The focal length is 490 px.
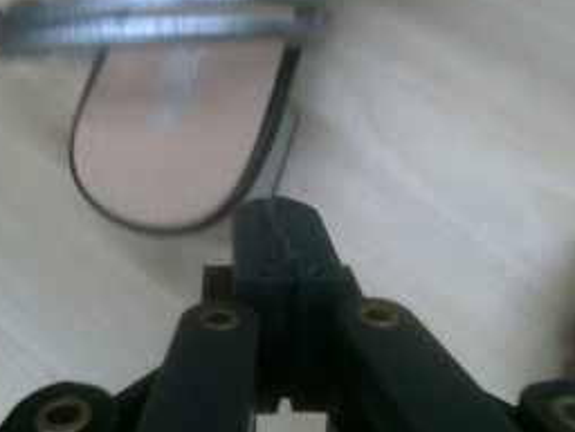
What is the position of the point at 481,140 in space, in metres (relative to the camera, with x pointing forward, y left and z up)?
(0.175, -0.065, 0.026)

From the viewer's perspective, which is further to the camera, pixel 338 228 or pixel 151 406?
pixel 338 228

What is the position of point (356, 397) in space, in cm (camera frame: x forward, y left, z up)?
(7.0, -0.9, -2.5)

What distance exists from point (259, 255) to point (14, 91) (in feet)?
0.494

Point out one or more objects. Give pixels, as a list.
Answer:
- silver strap (167, 14)

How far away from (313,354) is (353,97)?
119mm

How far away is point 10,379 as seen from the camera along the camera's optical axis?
6.62 inches

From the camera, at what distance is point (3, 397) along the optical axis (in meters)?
0.168

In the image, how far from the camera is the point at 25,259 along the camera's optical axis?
0.567 feet

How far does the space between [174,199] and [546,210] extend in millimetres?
123

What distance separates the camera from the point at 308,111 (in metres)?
0.177

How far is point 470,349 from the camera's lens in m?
0.168

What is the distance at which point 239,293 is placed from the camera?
78 millimetres

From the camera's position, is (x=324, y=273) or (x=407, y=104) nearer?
(x=324, y=273)

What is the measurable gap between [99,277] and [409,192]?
11.4cm

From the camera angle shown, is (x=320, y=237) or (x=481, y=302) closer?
(x=320, y=237)

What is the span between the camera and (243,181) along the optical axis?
0.140 meters

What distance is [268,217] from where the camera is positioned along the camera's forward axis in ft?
0.335
